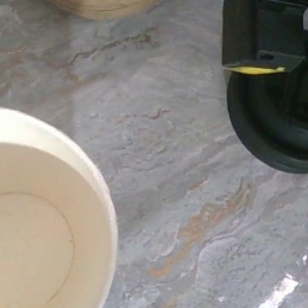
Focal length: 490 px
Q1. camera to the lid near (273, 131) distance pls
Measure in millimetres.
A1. 273 mm.

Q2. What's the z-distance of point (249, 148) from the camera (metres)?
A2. 0.289 m.

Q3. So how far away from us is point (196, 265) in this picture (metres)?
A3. 0.273 m.

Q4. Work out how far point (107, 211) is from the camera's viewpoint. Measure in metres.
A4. 0.162 m.

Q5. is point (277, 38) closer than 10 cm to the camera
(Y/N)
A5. N.

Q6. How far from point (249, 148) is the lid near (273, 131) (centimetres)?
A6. 2.2 cm.

